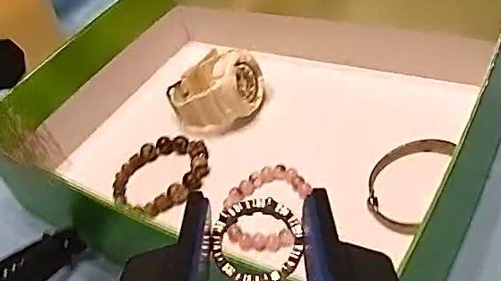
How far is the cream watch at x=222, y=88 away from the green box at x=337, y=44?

88 mm

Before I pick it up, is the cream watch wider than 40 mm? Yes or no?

yes

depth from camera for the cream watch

Maybe 347 mm.

